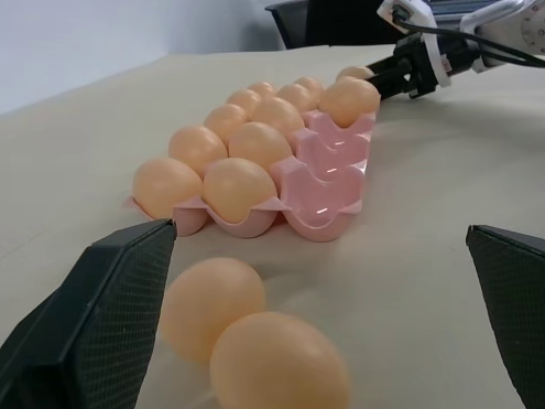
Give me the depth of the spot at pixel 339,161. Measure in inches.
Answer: 11.0
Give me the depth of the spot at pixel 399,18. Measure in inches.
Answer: 16.0
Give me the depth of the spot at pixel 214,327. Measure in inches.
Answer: 6.1
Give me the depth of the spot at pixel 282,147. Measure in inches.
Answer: 10.7
